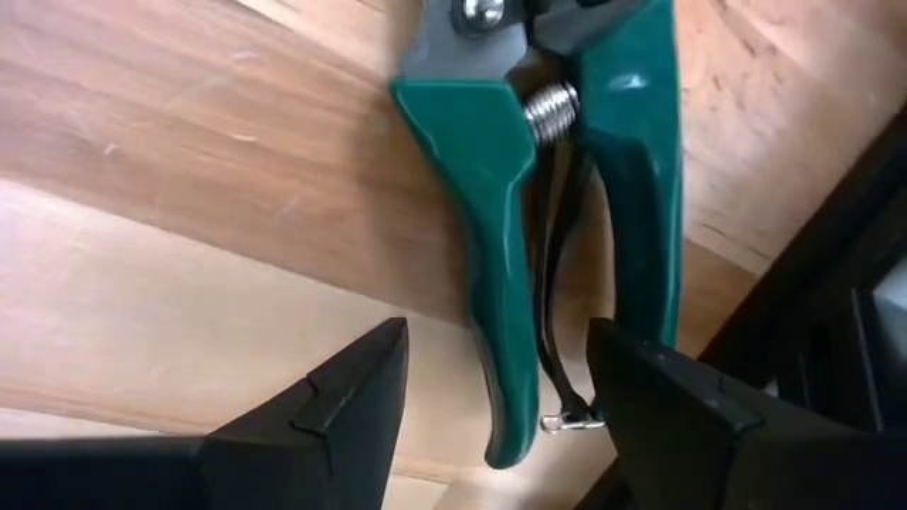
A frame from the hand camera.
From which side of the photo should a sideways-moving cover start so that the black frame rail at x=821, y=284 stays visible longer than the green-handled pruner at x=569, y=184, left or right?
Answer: left
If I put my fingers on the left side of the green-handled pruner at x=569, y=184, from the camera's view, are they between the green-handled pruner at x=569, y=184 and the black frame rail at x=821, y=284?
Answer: no
